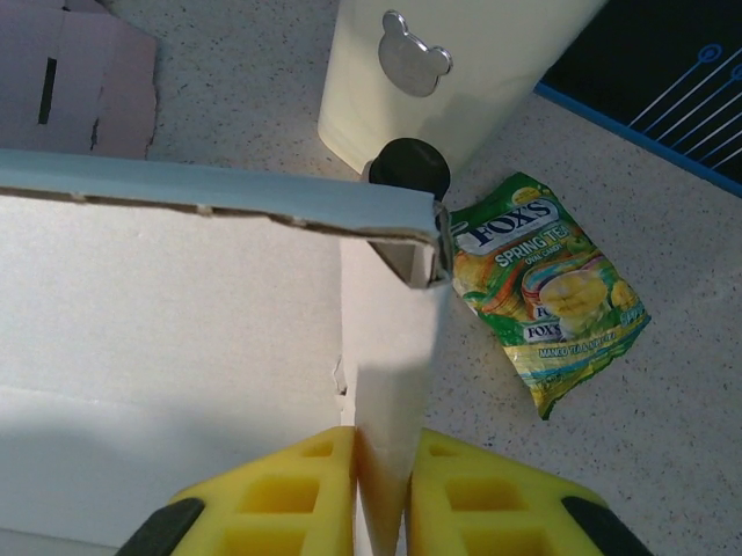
**Question:** Taking the point where the gripper's fingers meet when closed as the origin, give the x, y, z location of the small black-capped bottle in millimetres along the camera axes, x right, y down, z forward.
**Answer:** (19, -97, 149)

**Question:** Estimate the position of the green snack packet with respect to the gripper's fingertips: three numbers x, y, z in millimetres, camera axes x right, y down, z forward.
**Answer:** (130, -13, 220)

